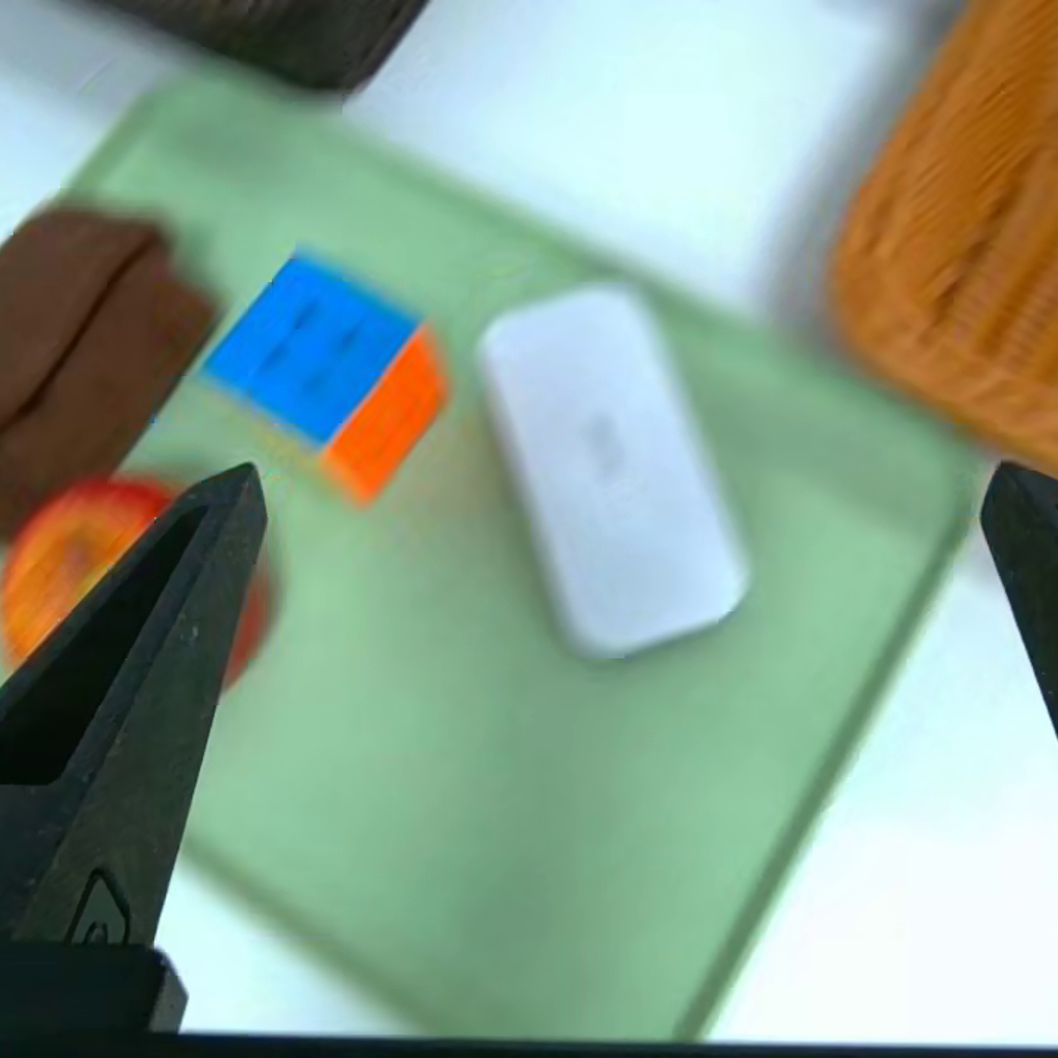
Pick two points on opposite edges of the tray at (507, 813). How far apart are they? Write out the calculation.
True size ≈ 26.7 cm
Edge pixels: (252, 899), (573, 243)
Size in pixels = √((573 − 252)² + (899 − 243)²) = 730 px
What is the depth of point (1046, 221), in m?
0.359
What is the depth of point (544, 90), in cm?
40.4
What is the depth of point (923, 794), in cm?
31.1
